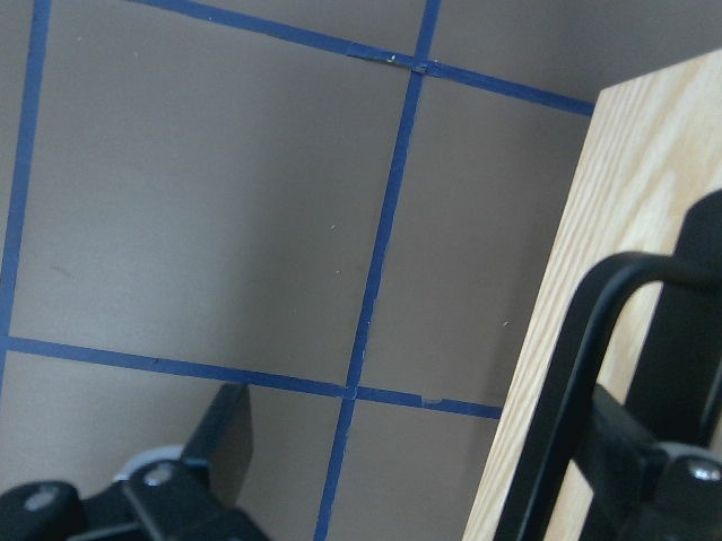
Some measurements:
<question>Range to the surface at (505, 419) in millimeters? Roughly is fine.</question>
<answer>306mm</answer>
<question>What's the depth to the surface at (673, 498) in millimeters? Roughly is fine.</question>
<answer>92mm</answer>
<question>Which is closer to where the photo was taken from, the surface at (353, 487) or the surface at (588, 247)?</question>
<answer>the surface at (588, 247)</answer>
